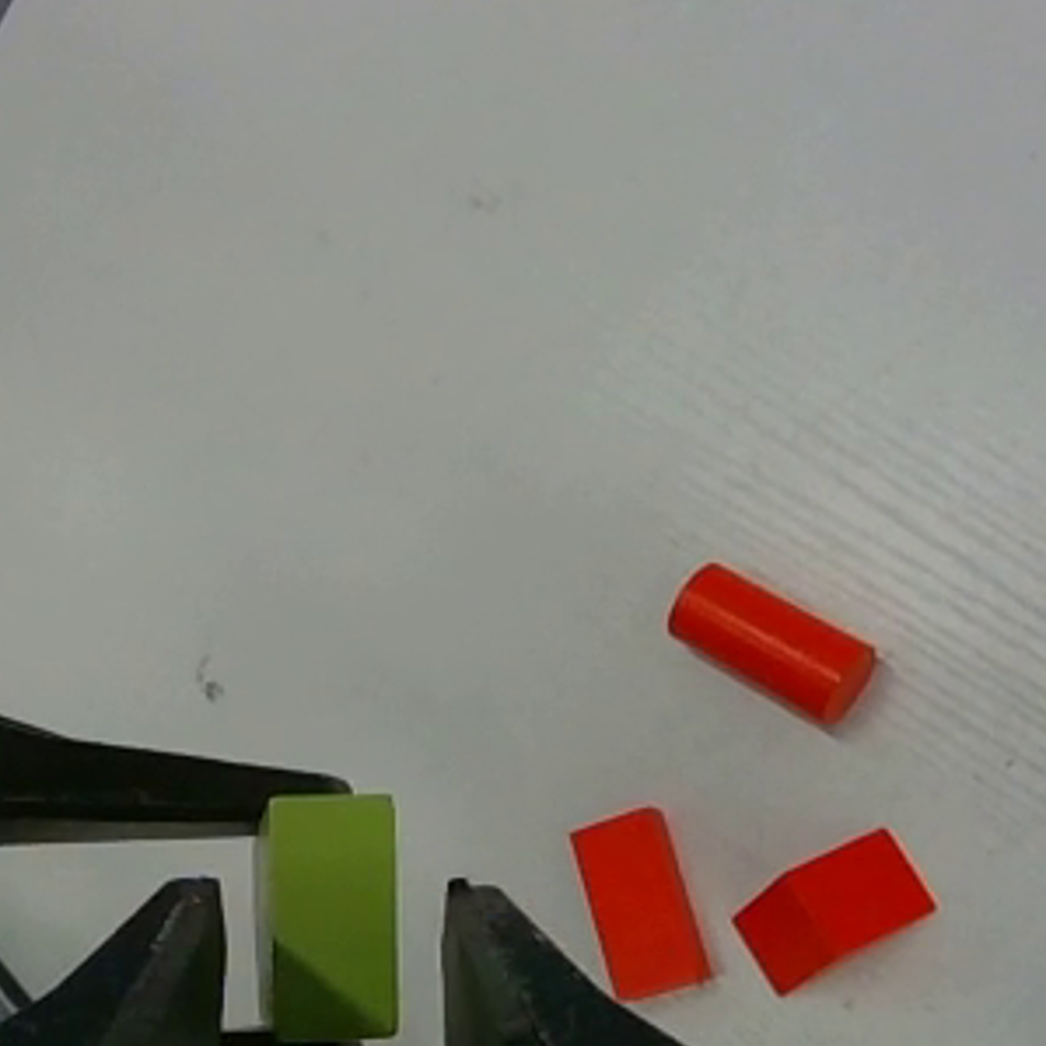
Operator: If a sheet were pulled sideways across the picture so it covered the block seen at (634, 904) before the wedge, which side would it come from, right or left?
Robot: left
Operator: In image pixels, stepping by dx = x of the wedge minus x of the block seen at (634, 904) moves you which way, right or left?
Robot: right
